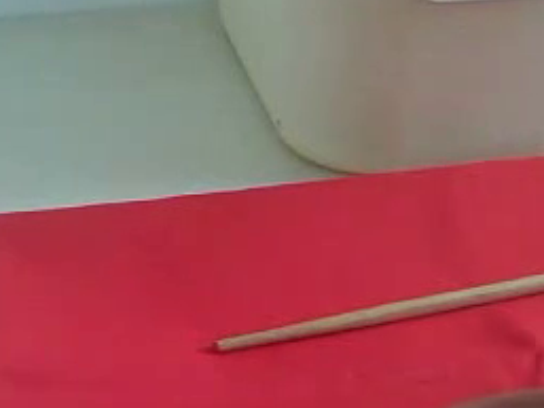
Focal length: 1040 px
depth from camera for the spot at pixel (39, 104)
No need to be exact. 55 centimeters.
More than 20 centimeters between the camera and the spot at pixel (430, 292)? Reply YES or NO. YES.
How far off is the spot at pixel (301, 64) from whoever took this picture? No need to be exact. 48 centimeters.
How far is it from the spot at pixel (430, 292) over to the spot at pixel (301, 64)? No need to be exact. 13 centimeters.
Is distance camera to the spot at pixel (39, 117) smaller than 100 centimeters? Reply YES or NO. YES.
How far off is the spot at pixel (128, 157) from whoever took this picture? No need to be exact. 51 centimeters.
